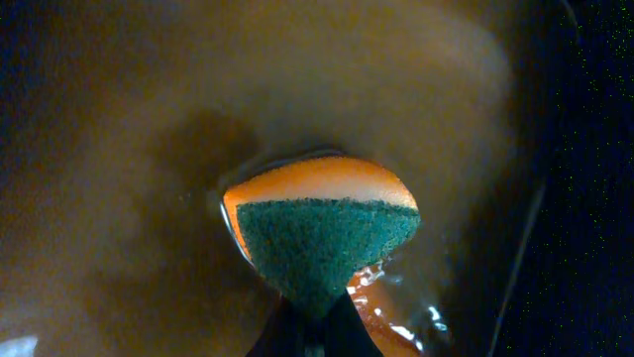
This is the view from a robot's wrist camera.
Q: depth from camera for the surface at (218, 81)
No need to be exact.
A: 0.10 m
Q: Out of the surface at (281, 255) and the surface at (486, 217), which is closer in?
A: the surface at (281, 255)
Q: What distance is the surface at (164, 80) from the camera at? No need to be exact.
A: 0.10 m
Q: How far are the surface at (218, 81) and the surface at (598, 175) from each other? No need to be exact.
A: 0.12 m
